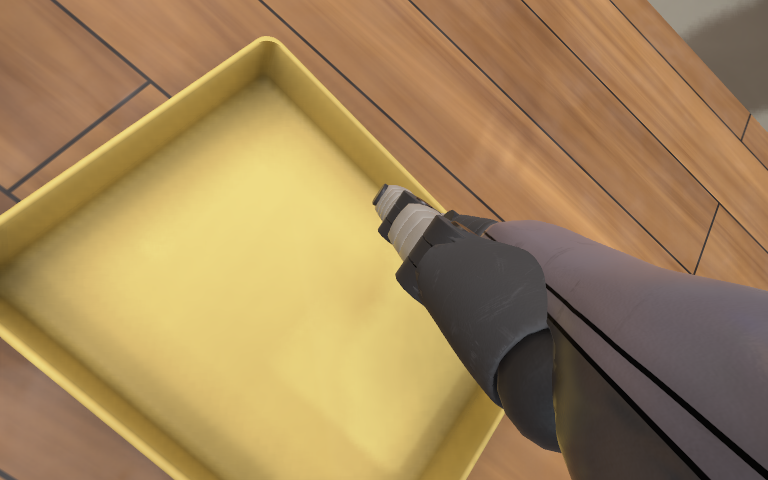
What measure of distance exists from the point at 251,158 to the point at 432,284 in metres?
0.21

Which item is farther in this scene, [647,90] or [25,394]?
[647,90]

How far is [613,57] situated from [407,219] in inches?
16.41

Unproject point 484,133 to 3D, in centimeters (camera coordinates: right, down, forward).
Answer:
(8.3, -8.8, 35.0)

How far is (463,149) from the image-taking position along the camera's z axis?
33.9 centimetres

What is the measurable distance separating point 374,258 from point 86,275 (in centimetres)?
16.5

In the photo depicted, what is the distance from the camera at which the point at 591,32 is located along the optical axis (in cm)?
42.7

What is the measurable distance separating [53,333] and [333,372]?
14.9cm

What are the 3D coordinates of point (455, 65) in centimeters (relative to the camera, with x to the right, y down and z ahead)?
(6.0, -14.6, 35.4)

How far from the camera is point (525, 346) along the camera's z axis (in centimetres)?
7.5

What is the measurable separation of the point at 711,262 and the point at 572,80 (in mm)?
228

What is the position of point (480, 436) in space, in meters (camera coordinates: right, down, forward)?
(0.057, 0.116, 0.249)

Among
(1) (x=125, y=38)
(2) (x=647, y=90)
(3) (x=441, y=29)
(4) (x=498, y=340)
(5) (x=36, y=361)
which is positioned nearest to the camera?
(4) (x=498, y=340)

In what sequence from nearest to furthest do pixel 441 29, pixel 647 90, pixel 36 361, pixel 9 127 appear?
1. pixel 36 361
2. pixel 9 127
3. pixel 441 29
4. pixel 647 90

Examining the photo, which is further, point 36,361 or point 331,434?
point 331,434

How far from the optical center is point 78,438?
0.703ft

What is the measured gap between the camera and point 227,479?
9.02 inches

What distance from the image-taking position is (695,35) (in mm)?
1691

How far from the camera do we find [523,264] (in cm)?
8.8

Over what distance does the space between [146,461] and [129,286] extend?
0.09 metres

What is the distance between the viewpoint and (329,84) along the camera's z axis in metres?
0.31

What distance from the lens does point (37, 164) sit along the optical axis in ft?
0.76

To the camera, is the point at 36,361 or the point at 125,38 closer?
the point at 36,361
